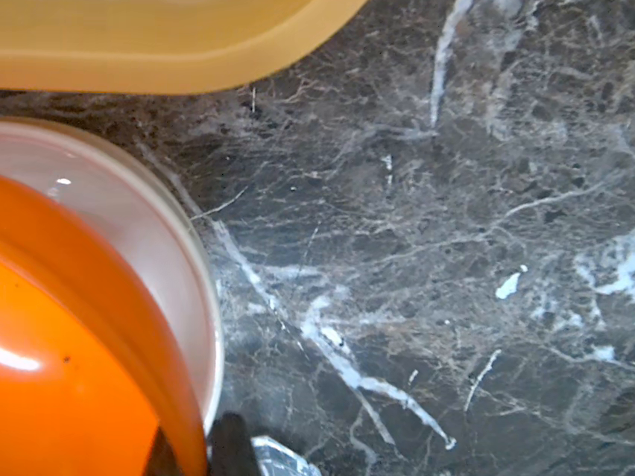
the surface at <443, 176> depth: 0.20 m
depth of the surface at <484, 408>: 0.23 m
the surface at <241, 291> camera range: 0.20 m
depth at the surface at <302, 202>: 0.19 m
